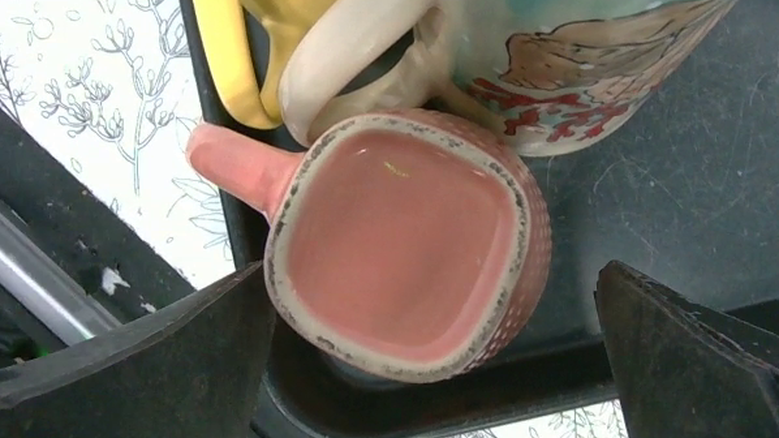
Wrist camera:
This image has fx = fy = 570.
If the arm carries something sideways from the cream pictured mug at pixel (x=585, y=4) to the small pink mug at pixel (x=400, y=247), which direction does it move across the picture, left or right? left
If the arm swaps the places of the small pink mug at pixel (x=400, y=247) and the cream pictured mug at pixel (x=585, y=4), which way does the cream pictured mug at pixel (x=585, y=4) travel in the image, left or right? left
